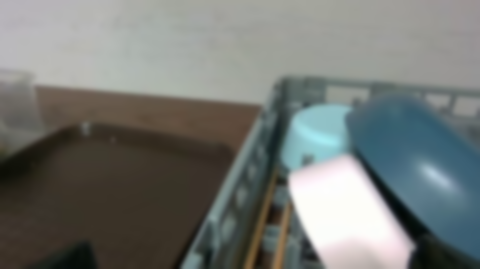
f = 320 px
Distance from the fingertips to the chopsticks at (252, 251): 199mm.
